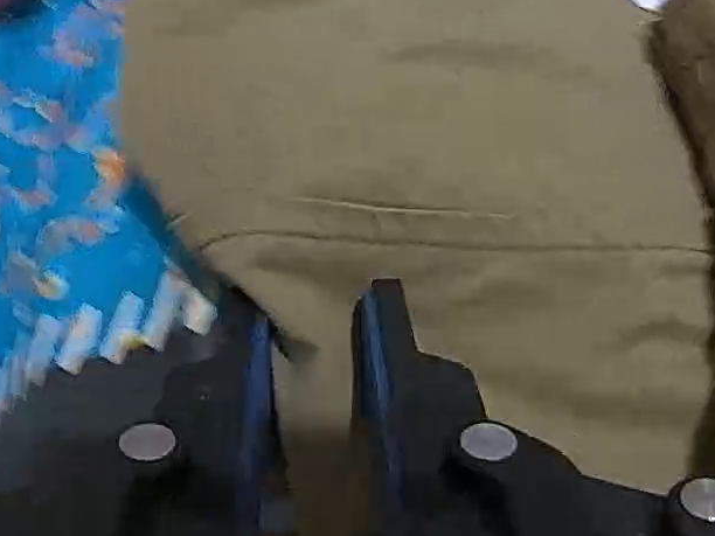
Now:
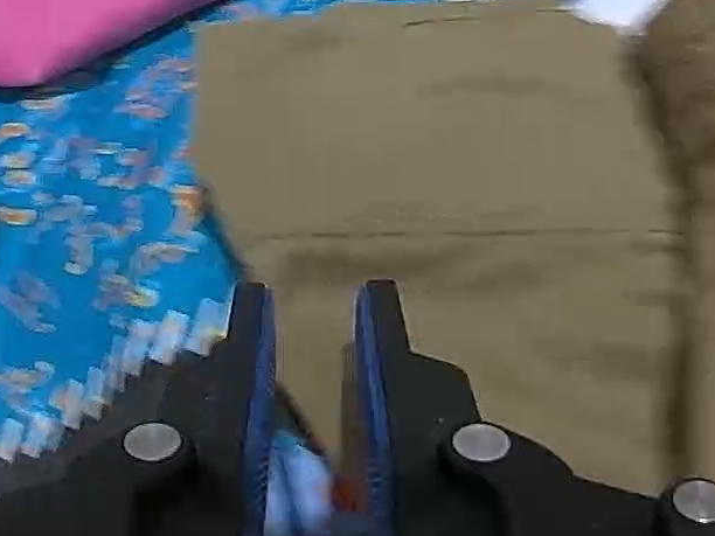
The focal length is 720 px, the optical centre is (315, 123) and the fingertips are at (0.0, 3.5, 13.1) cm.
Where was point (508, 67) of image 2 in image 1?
[507, 34]
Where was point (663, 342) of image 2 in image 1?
[680, 380]
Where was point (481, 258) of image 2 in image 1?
[469, 274]
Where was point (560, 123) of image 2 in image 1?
[567, 108]
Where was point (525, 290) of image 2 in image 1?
[520, 314]
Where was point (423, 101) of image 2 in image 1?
[404, 68]
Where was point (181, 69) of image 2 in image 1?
[115, 11]
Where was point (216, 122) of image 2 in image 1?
[150, 75]
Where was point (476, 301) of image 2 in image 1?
[463, 324]
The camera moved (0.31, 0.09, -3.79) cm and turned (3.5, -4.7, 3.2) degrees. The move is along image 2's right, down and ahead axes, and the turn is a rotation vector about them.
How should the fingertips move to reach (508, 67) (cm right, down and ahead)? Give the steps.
In image 1: (507, 34)
Lens distortion: small
Corrected for the turn = (507, 34) rotated by (-3.5, 4.7, -3.2) degrees = (566, 64)
Shift in x = 566 − 508 = 58 px
Pixels from centre = 566 − 315 = 251 px
Depth = (focal length × move right − pixels from centre × move ahead) / shift = (720 × 0.31 − 251 × (-3.79)) / 58 = (223.2 − (-951.29)) / 58 = 1174.49 / 58 = 20.2 cm
Right of the camera ≈ 5.6 cm
Down from the camera ≈ -1.6 cm
Offset = (right, down, depth) − fingertips = (5.6, -1.6, 20.2) − (0.0, 3.5, 13.1) = (5.6, -5.1, 7.1) cm
If I closed now, would that point be between the fingertips? no
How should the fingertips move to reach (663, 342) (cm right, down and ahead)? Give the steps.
In image 1: (680, 380)
Lens distortion: too large to triangulate
Depth by eye ≈ 14.4 cm
Right of the camera ≈ 7.9 cm
Down from the camera ≈ 5.0 cm
Offset = (right, down, depth) − fingertips = (7.9, 5.0, 14.4) − (0.0, 3.5, 13.1) = (7.9, 1.5, 1.3) cm
If I closed now, would that point be between the fingertips? no
